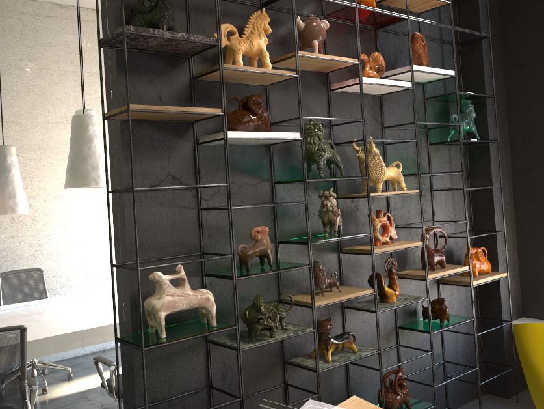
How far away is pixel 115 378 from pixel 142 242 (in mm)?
638

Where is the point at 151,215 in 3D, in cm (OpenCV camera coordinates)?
(-58, 5, 277)

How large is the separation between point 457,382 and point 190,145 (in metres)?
2.79

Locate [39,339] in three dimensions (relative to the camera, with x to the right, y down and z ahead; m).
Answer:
(-1.00, 0.58, 2.49)

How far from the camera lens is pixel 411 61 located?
3667mm

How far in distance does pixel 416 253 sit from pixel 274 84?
164 centimetres

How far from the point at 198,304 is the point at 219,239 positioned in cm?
44

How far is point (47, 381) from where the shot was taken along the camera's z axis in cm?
251

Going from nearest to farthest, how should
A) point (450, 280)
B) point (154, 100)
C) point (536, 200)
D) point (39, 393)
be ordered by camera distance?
point (39, 393) → point (154, 100) → point (450, 280) → point (536, 200)

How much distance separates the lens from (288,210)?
333cm

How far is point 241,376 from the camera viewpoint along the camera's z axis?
2.75 meters

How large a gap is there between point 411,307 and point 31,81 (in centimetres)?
283

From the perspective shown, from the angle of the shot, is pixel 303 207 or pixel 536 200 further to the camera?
pixel 536 200

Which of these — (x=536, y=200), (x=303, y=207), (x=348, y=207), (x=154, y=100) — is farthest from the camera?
(x=536, y=200)

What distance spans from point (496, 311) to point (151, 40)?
333cm

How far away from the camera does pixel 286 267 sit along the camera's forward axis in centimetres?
298

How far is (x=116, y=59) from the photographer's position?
8.75 feet

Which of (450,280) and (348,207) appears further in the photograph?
(450,280)

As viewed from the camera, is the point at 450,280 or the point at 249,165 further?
the point at 450,280

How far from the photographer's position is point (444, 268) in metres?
3.96

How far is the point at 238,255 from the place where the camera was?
2914 millimetres

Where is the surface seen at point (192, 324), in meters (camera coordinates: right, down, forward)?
(-0.38, 0.58, 2.81)

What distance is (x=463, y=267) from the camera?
3.97 m
